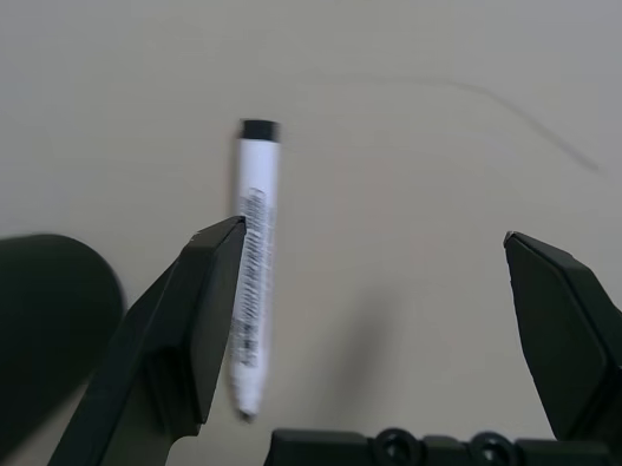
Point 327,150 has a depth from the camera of 7.1 in.
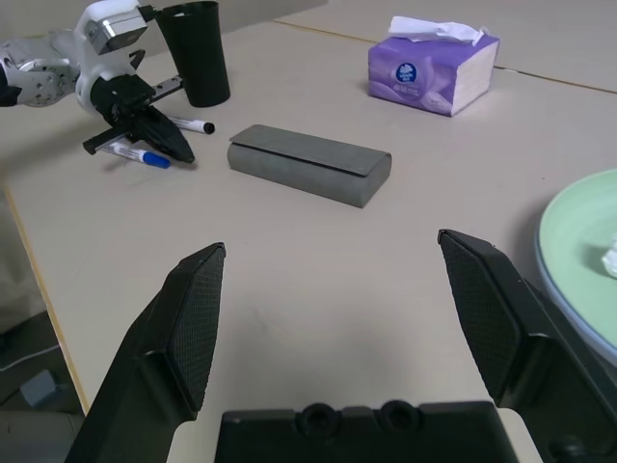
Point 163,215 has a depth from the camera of 13.8 in.
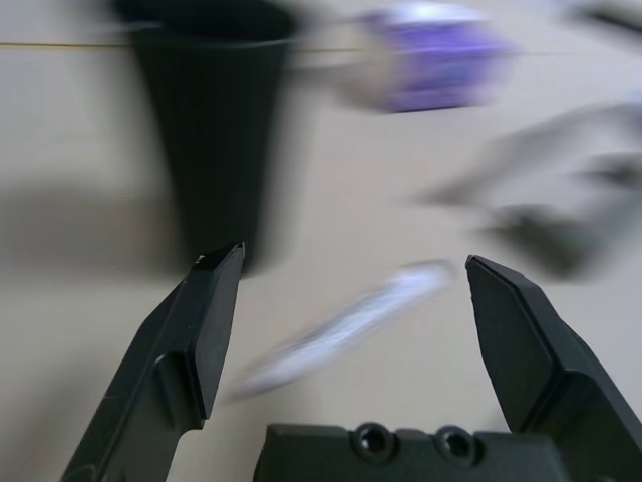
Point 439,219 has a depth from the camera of 10.4 in.
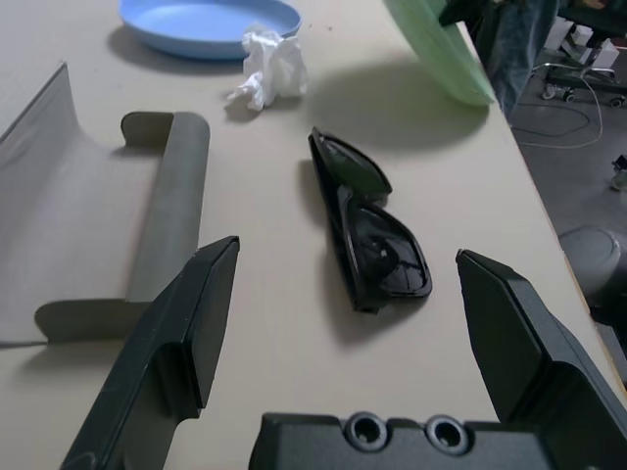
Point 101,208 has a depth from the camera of 8.7 in.
